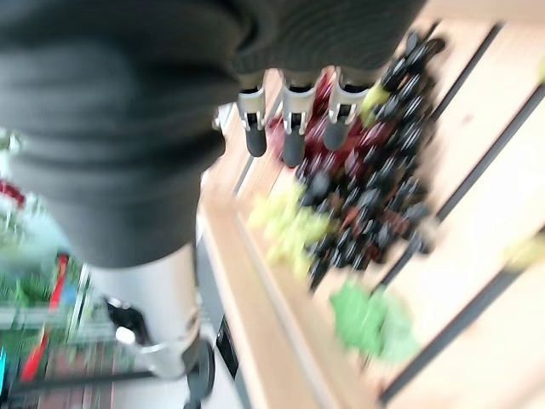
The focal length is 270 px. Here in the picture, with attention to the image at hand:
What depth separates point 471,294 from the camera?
0.175 meters

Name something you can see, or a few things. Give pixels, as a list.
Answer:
- black grapes (366, 205)

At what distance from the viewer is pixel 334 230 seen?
0.782ft

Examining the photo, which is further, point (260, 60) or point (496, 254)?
point (496, 254)

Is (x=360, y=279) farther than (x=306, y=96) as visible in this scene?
Yes

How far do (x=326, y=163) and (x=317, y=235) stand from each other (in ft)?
0.221

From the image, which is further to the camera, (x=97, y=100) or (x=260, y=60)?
(x=260, y=60)

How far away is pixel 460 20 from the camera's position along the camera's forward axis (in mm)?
190

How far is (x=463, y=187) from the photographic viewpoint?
0.184 meters

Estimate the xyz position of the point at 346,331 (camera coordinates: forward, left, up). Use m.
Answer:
(0.242, -0.078, -0.103)

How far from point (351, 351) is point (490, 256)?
0.438 feet

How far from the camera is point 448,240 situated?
0.188m

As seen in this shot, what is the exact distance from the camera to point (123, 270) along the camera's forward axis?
0.224 ft

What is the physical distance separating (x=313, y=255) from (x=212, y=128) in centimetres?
21.7

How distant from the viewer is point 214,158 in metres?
0.063

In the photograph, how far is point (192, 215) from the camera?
6.8cm

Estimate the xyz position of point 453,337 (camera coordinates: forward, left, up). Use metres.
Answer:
(0.181, -0.131, -0.081)

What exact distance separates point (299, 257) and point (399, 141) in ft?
0.462
